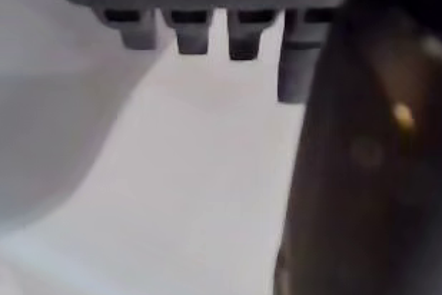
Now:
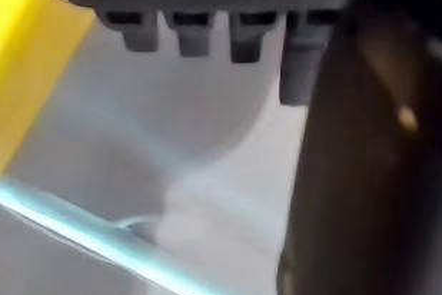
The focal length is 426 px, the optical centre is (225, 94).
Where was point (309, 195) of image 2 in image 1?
on the gripper
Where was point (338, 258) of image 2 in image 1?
on the gripper
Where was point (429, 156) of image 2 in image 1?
on the gripper
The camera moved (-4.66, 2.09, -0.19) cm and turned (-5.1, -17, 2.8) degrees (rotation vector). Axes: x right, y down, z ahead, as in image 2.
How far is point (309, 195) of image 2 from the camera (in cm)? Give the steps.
Match in image 1: it moves with the camera, so can't triangulate
Depth ≈ 6.6 cm
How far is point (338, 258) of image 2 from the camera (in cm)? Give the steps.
Match in image 1: it moves with the camera, so can't triangulate
Depth ≈ 5.8 cm
